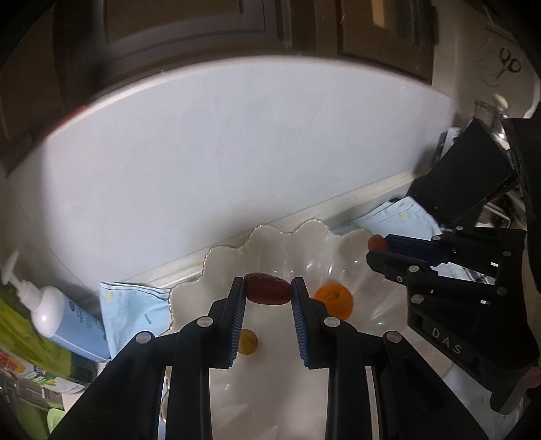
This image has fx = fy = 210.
For the log: distance between the dark red date seen at (268, 288) and the white scalloped bowl seen at (304, 237)?
1: 37.0 centimetres
2: 59.9 centimetres
3: 14.2 centimetres
4: 22.9 centimetres
=> 3
depth of the white scalloped bowl seen at (304, 237)
1: 24.6 centimetres
2: 14.9 centimetres
=> 1
between the dark red date seen at (268, 288) and the small orange fruit seen at (333, 300) which is further from camera
1: the dark red date
2: the small orange fruit
=> 2
If you stretched a string from the small orange fruit seen at (333, 300) straight to the small yellow fruit seen at (246, 342), how long would it be?
1: 18.1 centimetres
2: 10.0 centimetres
3: 32.8 centimetres
=> 2
Let me know how far beyond the small yellow fruit seen at (246, 342) the point at (244, 241) sits along the viewing direction.
1: 9.8 centimetres
2: 4.5 centimetres
3: 6.6 centimetres
=> 3
Camera-to-point at (272, 212) range?
1: 25.3 centimetres
2: 6.7 centimetres
3: 13.0 centimetres
4: 3.4 centimetres
=> 1
